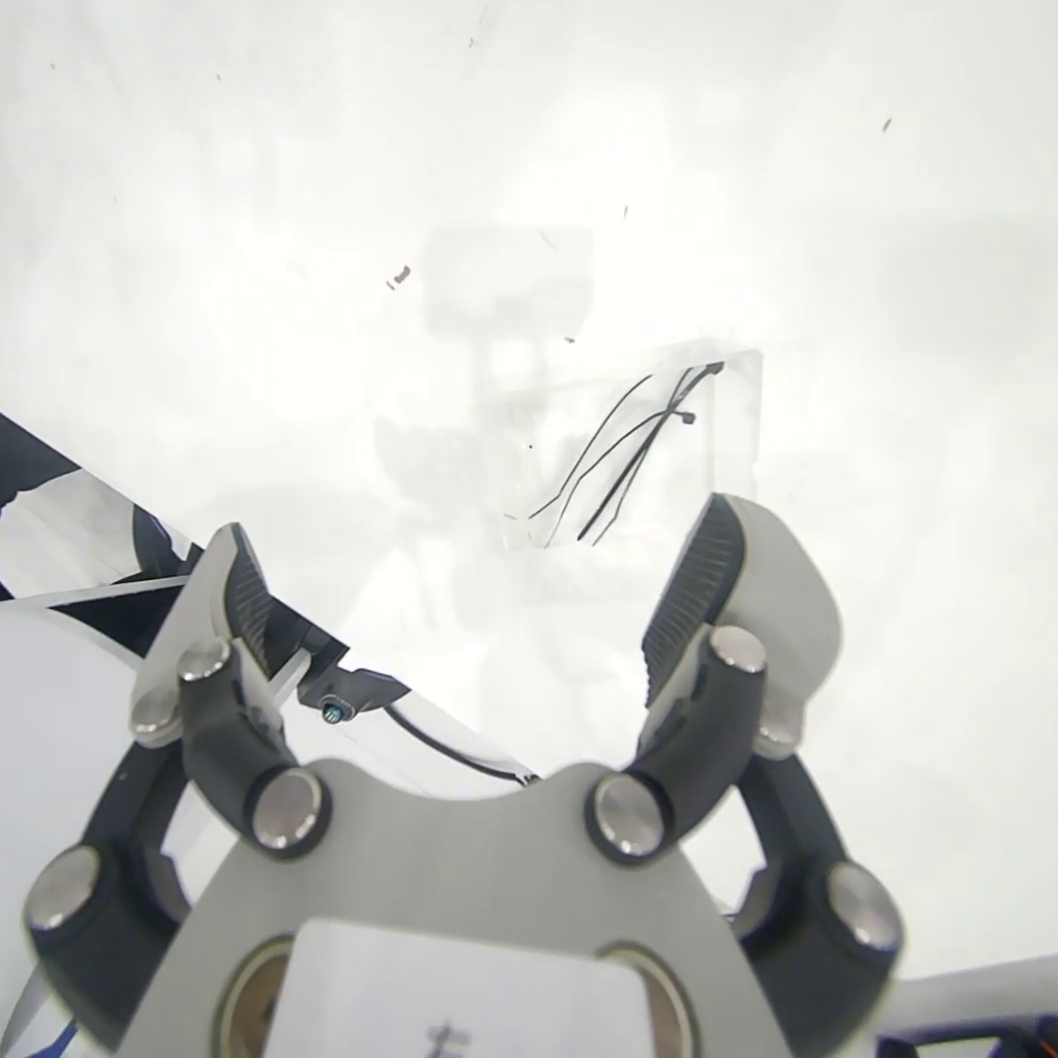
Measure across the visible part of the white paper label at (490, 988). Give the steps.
Actual size ≈ 3.5 cm
Edge pixels: (283, 988), (644, 988)
Apparent size = 644 - 283 = 361 px
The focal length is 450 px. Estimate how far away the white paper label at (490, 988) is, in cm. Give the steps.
Depth = focal length × actual size / apparent size = 450 × 3.5 / 361 = 4.4 cm
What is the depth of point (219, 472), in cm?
25.5
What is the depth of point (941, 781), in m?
0.226
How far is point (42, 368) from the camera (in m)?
0.253
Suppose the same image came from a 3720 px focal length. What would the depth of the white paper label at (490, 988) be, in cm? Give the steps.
Depth = focal length × actual size / apparent size = 3720 × 3.5 / 361 = 36.1 cm
